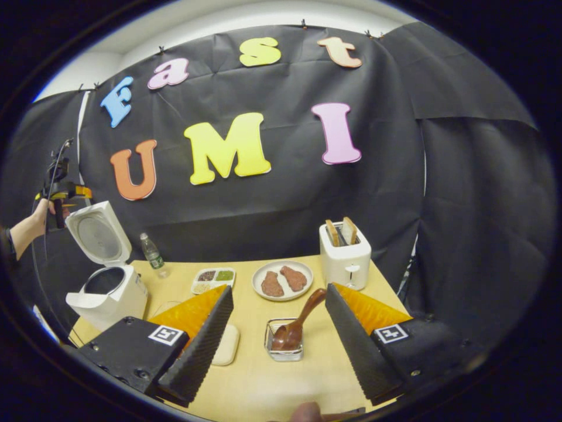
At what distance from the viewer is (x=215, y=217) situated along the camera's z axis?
0.750 m

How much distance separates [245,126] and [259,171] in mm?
220

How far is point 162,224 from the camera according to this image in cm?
74.6

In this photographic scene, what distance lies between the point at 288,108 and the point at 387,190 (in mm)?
576

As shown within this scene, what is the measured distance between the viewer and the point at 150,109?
597 mm

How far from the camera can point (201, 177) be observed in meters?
0.720

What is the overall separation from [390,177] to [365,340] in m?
0.823

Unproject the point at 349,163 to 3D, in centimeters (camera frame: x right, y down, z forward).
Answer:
(28.0, -22.0, 70.9)

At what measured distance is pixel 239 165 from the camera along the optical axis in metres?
0.719

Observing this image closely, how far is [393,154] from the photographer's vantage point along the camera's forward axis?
2.262 feet

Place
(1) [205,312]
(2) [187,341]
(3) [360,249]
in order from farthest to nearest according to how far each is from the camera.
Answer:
(3) [360,249] → (1) [205,312] → (2) [187,341]

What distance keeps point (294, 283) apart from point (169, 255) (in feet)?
2.108

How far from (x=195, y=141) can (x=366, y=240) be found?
0.748 m

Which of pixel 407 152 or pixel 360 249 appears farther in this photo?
pixel 407 152

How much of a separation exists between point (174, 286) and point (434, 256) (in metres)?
1.119

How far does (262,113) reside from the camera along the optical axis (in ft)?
2.200

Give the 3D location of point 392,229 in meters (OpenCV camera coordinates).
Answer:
(0.528, 0.096, 0.775)

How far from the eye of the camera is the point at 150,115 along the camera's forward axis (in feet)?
1.996

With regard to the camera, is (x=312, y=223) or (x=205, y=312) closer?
(x=205, y=312)

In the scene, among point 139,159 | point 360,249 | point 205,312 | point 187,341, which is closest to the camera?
point 187,341

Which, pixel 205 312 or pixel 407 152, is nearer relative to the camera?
pixel 205 312

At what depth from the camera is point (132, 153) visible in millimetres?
640

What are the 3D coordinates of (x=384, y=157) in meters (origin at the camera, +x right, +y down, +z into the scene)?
(0.447, -0.261, 0.697)
